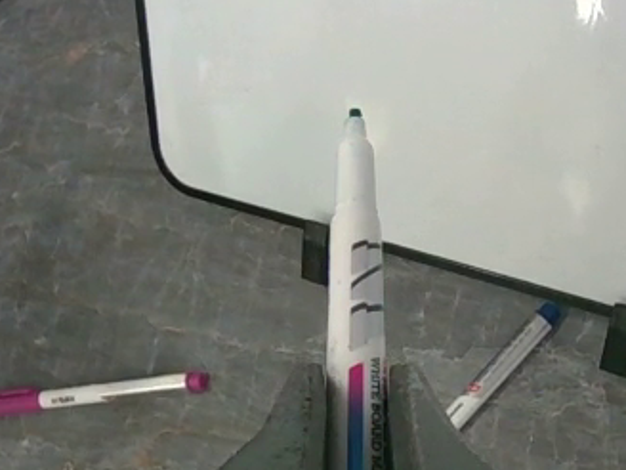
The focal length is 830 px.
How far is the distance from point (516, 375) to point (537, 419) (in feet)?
0.073

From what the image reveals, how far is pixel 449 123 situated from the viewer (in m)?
0.351

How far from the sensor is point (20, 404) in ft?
1.529

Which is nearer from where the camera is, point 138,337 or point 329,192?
point 329,192

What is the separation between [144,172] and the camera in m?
0.507

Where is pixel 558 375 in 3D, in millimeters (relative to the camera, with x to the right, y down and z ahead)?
(111, 63, 361)

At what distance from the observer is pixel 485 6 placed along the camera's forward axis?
0.323 m

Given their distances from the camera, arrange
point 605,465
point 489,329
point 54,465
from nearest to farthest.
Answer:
1. point 605,465
2. point 489,329
3. point 54,465

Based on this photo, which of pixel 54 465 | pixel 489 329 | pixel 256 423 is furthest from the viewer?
pixel 54 465

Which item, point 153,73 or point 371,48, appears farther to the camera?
point 153,73

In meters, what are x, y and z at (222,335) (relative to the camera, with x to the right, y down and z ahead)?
(-0.047, 0.054, 0.441)

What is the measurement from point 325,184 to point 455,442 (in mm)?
303

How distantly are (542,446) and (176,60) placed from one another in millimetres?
257

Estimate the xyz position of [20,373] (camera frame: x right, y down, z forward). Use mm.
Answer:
(-168, 81, 485)

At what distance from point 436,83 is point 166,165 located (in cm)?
17.4

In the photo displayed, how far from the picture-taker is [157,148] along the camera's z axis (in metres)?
0.458

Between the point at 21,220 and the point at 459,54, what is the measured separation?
0.317m

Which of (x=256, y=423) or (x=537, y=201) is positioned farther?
(x=256, y=423)

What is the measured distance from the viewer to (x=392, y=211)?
386 mm

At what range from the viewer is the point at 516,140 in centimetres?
33.6

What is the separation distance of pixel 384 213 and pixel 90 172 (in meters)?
0.220

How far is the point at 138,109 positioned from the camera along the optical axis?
0.529 m

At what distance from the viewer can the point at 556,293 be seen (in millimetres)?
352
